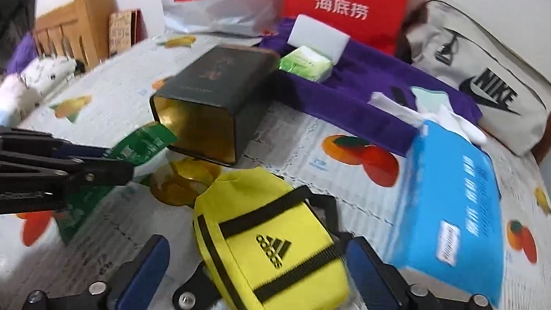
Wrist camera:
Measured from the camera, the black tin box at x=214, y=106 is 17.0 centimetres away.
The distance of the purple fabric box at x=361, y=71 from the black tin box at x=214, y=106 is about 29.4 centimetres.
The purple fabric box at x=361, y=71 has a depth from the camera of 35.1 centimetres.
